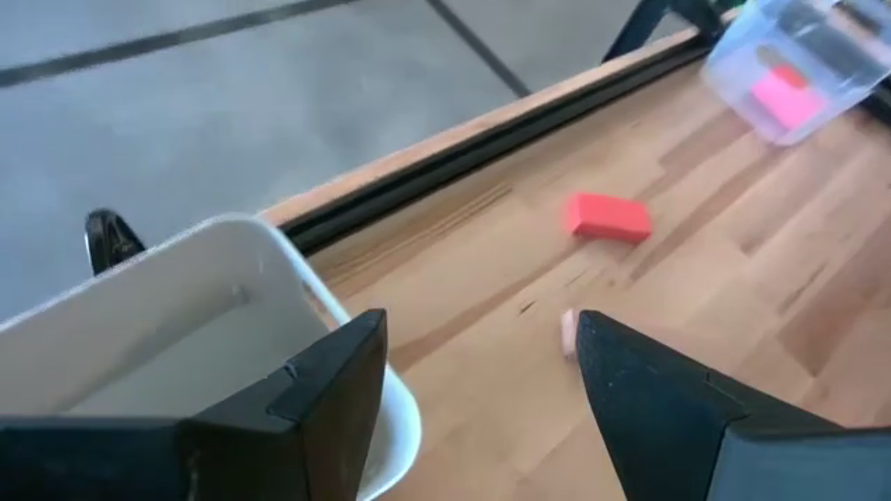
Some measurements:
In gripper-forward terms, how far away is the white bin at <149, 343> from the tips (cm)? Round it. Reply in plain English.

Projected onto the approach axis, the distance from the fingertips to the white bin at <149, 343> comes to 11 cm.

In gripper-forward terms, how far away is the orange block at <604, 216> from the tips (cm)? Round it. Reply in plain English.

Projected onto the approach axis, the distance from the fingertips to the orange block at <604, 216> comes to 24 cm.

Homework: in the wrist camera image, how far above or below the gripper axis is the white bin at <149, 343> (cm)? Round it. Reply in plain English.

For the arm to point straight at the white bin at <149, 343>, its up/down shift in the gripper's own frame is 7 cm down.

Relative to the gripper, how far over to the left or right is the orange block at <604, 216> (cm)? Round it. Reply in plain English.

Measured sideways from the fingers, the position of the orange block at <604, 216> is 11 cm right.

With respect to the gripper, is the white bin at <149, 343> located on the left or on the right? Reply in plain English.

To reach the white bin at <149, 343>, the hand has to go left.

